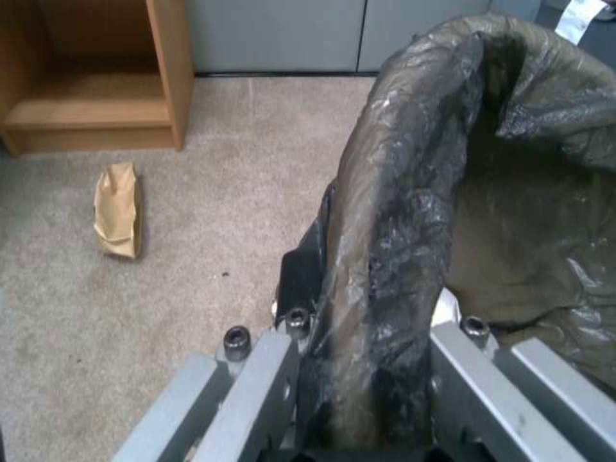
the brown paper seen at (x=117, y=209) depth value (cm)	68
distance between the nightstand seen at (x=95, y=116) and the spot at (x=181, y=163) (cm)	23
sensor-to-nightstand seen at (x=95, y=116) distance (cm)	81
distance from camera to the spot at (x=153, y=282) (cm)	64
